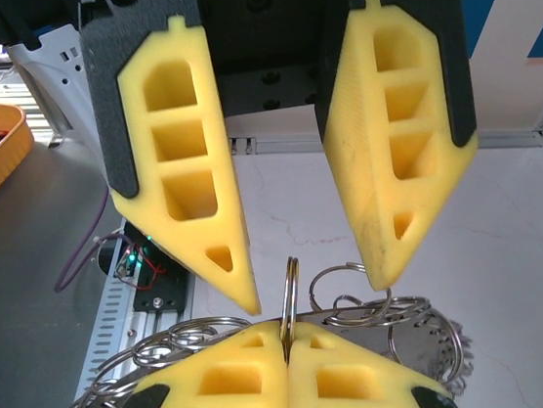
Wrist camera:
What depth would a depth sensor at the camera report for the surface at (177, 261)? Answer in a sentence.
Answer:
It's about 56.5 cm away.
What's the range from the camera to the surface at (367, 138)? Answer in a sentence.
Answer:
I'd estimate 8.3 cm.
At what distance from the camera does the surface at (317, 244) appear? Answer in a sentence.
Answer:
It's 59.7 cm away.
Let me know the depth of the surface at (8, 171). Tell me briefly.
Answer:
Maybe 68.3 cm.
